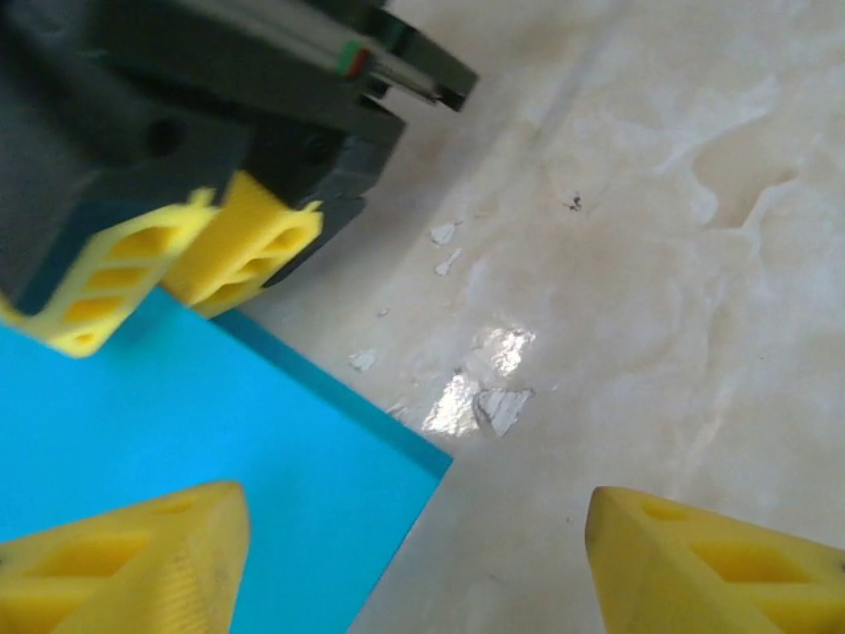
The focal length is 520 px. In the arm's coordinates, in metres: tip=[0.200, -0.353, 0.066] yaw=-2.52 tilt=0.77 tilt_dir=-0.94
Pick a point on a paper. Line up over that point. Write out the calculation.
Paper: pixel (198, 423)
Going straight down, the gripper lands at: (419, 507)
Gap right in the picture: about -0.052 m
Gap up in the picture: about 0.017 m
Picture right, in the arm's axes = (cos(yaw), sin(yaw)) = (cos(-2.52), sin(-2.52)) = (-0.813, -0.582)
Picture up, in the arm's axes = (-sin(yaw), cos(yaw)) = (0.582, -0.813)
Move = gap right * picture right + gap up * picture up = -0.052 * (-0.813, -0.582) + 0.017 * (0.582, -0.813) = (0.052, 0.016) m
Goal = tip + move = (0.200, -0.353) + (0.052, 0.016) = (0.252, -0.337) m
Length of the move = sqrt(0.052^2 + 0.016^2) = 0.054 m
Already lined up (within 0.02 m)? 0.054 >= 0.02, so no
